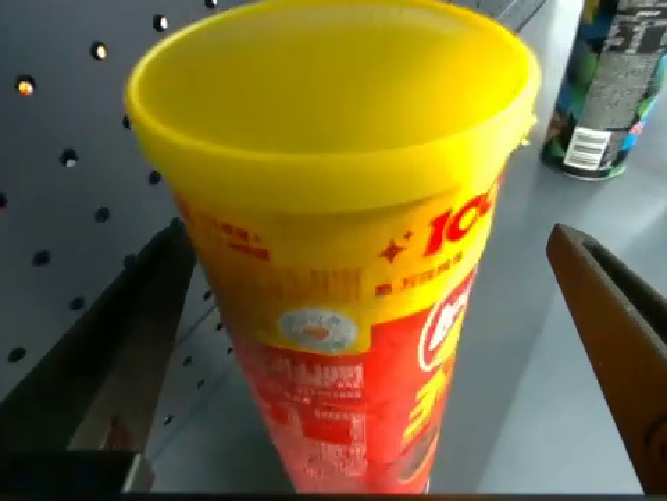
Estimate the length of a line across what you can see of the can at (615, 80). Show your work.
True span ≈ 6.5 cm
Opposite edges: (570, 60), (655, 98)
Apparent span = sqrt((655 - 570)^2 + (98 - 60)^2) = 93 px
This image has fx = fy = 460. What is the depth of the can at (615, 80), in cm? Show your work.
Depth = focal length * true span / apparent span = 460 * 6.5 / 93 = 32.2 cm
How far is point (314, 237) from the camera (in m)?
0.07
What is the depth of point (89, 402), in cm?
7.3
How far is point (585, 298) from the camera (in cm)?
10.7
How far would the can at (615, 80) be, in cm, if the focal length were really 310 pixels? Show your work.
Depth = focal length * true span / apparent span = 310 * 6.5 / 93 = 21.7 cm
